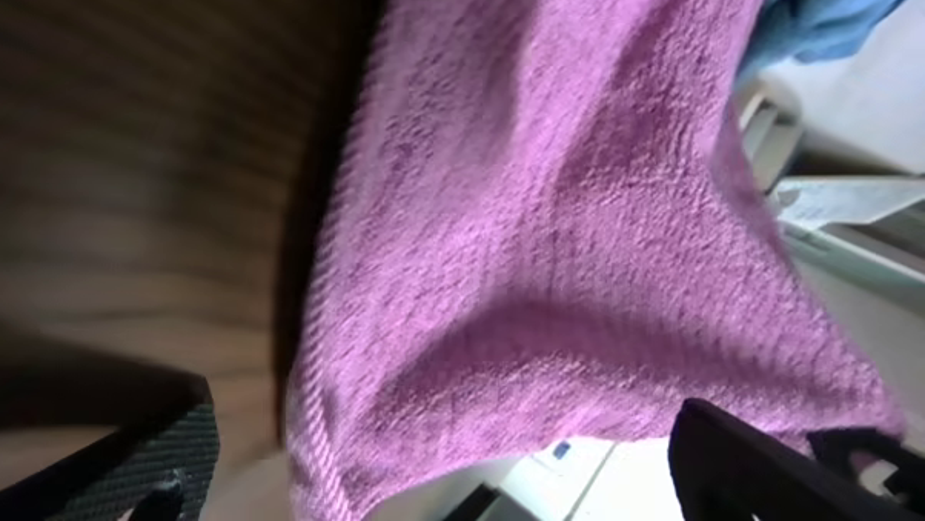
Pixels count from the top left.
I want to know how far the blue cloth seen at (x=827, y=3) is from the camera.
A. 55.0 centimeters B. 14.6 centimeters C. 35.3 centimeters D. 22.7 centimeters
C.
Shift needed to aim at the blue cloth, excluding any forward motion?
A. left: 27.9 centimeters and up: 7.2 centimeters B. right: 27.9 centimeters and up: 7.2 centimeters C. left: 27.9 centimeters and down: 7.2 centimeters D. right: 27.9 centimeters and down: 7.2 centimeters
B.
